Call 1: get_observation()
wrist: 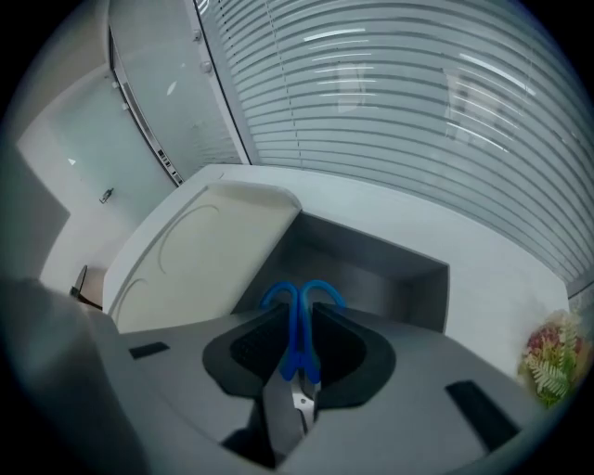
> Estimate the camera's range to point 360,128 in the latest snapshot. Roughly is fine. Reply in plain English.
The camera is separated from point 360,128 in the latest snapshot by 18 centimeters.
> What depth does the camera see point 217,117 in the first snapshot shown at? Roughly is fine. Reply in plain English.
Point 217,117 in the first snapshot shown is at a depth of 29 centimeters.
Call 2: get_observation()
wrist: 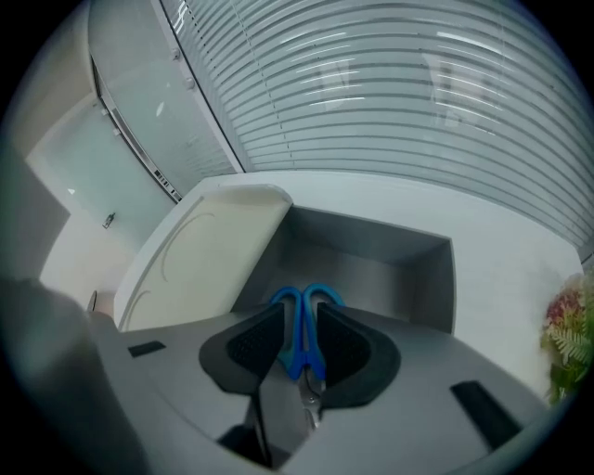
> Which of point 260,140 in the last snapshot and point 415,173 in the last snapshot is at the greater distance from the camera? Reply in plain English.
Between point 415,173 in the last snapshot and point 260,140 in the last snapshot, the one that lies farther from the camera is point 260,140 in the last snapshot.
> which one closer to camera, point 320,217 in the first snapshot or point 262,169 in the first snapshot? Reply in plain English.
The nearer to the camera, of point 320,217 in the first snapshot and point 262,169 in the first snapshot, is point 320,217 in the first snapshot.
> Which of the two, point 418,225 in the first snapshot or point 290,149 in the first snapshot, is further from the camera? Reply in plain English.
Measured from the camera, the farther of point 418,225 in the first snapshot and point 290,149 in the first snapshot is point 290,149 in the first snapshot.
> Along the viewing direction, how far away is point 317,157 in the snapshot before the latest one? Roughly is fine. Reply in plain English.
The estimated depth of point 317,157 in the snapshot before the latest one from the camera is 27 centimeters.
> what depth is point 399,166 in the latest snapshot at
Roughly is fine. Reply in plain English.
Measured from the camera, point 399,166 in the latest snapshot is 19 centimeters away.
